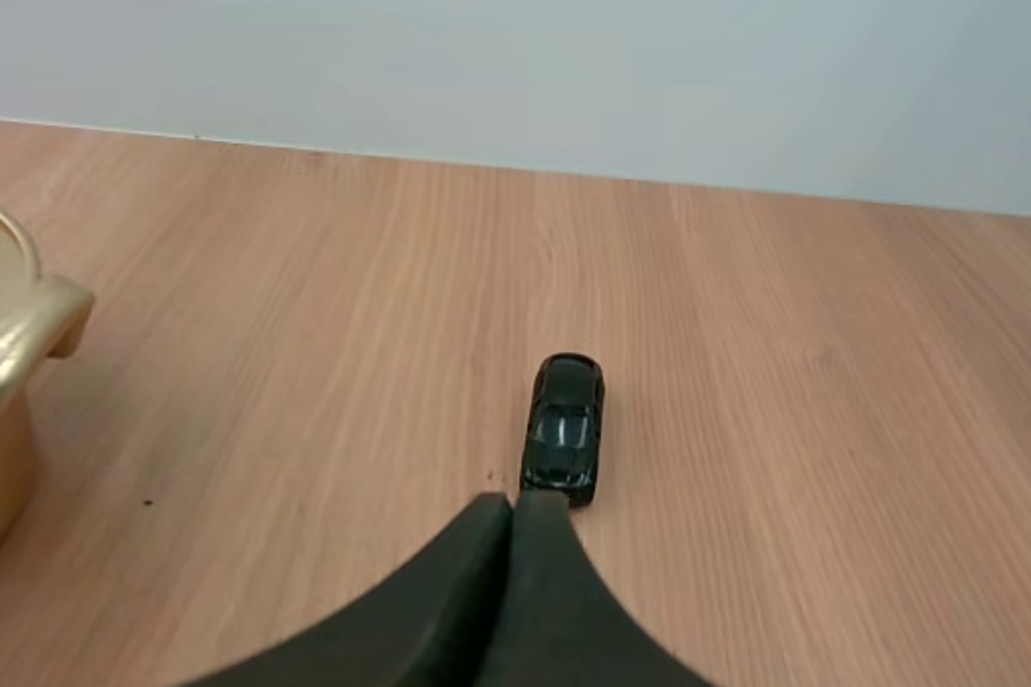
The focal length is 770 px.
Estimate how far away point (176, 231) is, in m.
0.378
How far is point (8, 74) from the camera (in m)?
0.429
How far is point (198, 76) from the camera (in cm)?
43.5
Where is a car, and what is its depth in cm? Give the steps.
Pixel: (568, 397)
Endpoints: (527, 422), (600, 433)
Size in pixels = √((600 - 527)² + (433 - 422)²) = 74 px
Real size ≈ 2.7 cm
Distance = focal length · real size / size in pixels = 770 · 2.7 / 74 = 28.1 cm
